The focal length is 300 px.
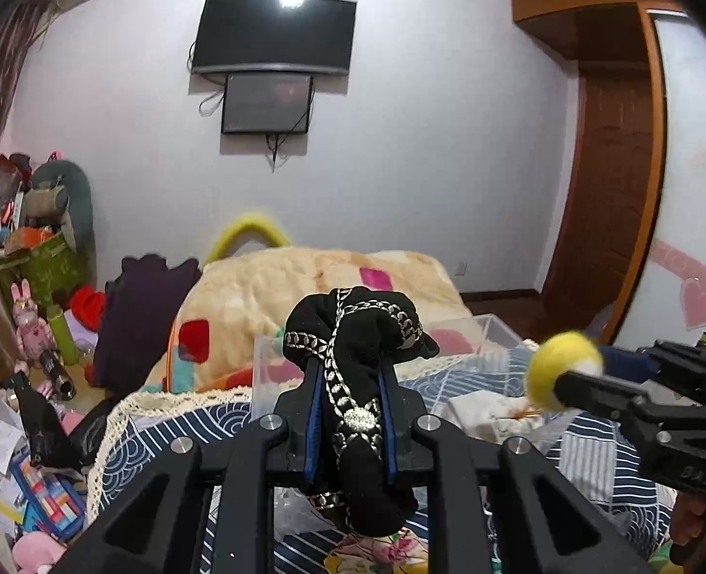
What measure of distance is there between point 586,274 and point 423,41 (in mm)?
1805

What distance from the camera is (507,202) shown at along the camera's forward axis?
1.72 metres

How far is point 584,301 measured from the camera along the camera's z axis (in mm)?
1625

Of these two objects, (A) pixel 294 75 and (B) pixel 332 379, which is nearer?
(B) pixel 332 379

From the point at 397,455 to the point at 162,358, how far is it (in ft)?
1.95

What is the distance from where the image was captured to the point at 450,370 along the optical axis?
0.33 meters

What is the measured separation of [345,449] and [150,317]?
622mm

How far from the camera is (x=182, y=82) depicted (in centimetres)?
95.9

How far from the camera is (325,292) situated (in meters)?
0.65

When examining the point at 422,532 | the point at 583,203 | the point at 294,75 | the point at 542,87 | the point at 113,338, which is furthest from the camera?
the point at 583,203

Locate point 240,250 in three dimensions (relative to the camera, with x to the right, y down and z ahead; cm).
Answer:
(-55.7, -18.2, 139.6)

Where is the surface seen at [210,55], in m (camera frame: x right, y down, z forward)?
(-0.627, -1.027, 0.897)

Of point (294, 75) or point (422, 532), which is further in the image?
point (294, 75)

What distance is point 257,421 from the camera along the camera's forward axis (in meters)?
0.08

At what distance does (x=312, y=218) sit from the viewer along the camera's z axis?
57.29 inches

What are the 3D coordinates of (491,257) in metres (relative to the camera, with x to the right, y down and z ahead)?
(0.957, -0.207, 1.887)

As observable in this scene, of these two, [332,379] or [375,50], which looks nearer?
[332,379]

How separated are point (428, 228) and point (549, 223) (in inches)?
44.66

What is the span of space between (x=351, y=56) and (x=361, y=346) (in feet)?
4.98

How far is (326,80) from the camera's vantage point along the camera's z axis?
1.15m

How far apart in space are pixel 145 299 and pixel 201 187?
2.896 ft

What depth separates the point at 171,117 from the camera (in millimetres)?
1025

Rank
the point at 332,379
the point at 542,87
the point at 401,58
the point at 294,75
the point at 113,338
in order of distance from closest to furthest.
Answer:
the point at 332,379 < the point at 113,338 < the point at 294,75 < the point at 401,58 < the point at 542,87
